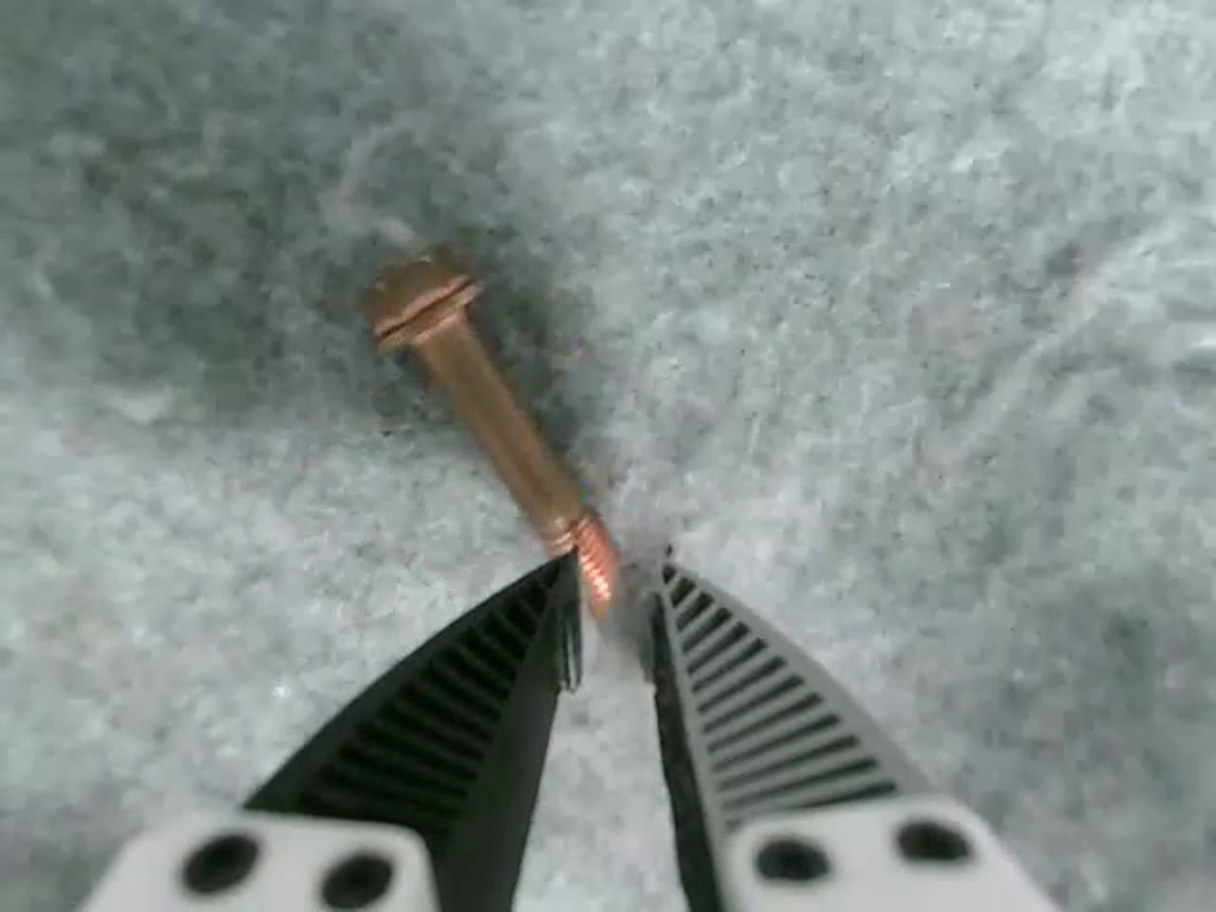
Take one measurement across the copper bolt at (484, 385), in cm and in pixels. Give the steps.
True size: about 5.6 cm
Edge pixels: (390, 268), (616, 549)
Size in the image = sqrt((616 - 390)^2 + (549 - 268)^2) = 361 px
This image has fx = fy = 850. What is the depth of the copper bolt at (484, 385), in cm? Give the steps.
Depth = focal length * true size / size in the image = 850 * 5.6 / 361 = 13.2 cm
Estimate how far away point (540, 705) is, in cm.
11.5
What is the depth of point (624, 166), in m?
0.131
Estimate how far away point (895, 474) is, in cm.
14.4
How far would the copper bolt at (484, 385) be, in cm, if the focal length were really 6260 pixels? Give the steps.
Depth = focal length * true size / size in the image = 6260 * 5.6 / 361 = 97.1 cm
